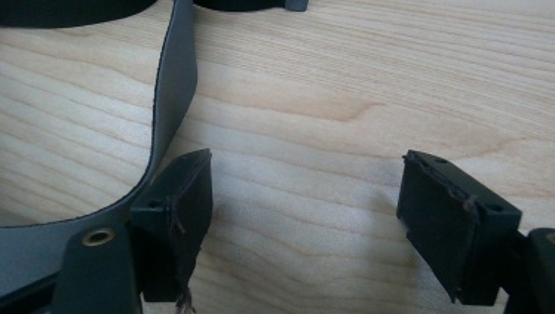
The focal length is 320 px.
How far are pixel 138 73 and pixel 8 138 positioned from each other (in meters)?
0.06

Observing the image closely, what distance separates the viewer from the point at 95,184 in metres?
0.11

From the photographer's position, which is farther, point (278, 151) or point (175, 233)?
point (278, 151)

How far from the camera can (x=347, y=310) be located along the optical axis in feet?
0.31

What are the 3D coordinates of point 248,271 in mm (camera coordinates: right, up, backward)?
(-9, -36, -99)

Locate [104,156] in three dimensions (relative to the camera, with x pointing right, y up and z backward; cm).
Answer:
(-6.4, 0.0, -11.9)

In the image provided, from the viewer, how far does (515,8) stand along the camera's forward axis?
0.16 metres

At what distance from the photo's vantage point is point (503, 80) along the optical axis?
0.14m

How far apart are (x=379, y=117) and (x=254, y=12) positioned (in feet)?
0.27

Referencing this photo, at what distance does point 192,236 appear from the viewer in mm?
76

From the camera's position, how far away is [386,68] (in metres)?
0.14

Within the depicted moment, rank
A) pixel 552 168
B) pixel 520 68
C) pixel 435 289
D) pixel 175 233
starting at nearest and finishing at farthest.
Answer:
pixel 175 233 < pixel 435 289 < pixel 552 168 < pixel 520 68

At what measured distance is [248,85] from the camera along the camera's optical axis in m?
0.14

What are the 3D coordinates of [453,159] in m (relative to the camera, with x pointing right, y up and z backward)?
(0.065, -0.001, -0.120)

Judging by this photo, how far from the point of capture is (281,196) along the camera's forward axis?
0.367 feet

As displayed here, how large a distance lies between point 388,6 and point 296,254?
0.431 ft

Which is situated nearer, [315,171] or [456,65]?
[315,171]

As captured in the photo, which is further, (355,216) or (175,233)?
(355,216)

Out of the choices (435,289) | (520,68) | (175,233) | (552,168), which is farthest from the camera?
(520,68)

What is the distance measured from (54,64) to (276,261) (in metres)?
0.13

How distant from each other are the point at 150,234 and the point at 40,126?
9.5 cm

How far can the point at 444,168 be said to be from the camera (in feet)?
0.27

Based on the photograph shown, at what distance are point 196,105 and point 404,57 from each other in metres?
0.09
